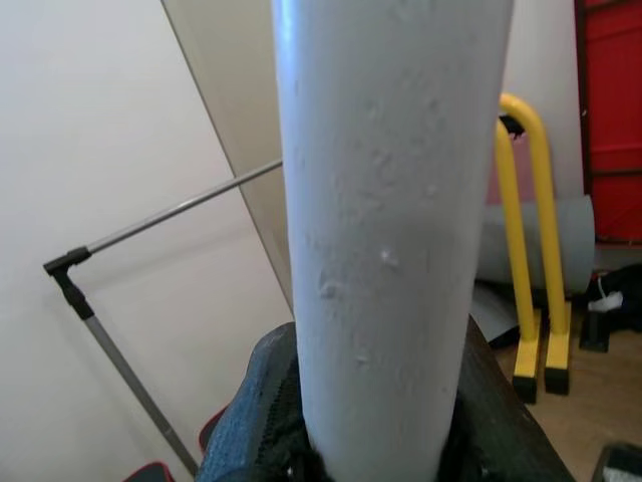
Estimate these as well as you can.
- lens-to-spot at (460,132) distance: 4.9 cm.
- the spot at (549,356) z distance from camera: 102.3 cm.
- the spot at (182,459) observed depth: 76.3 cm.
- line length the spot at (549,356) to the spot at (53,267): 109.7 cm.
- viewer distance to the spot at (593,90): 96.4 cm.
- the spot at (595,27) z-depth: 90.5 cm.
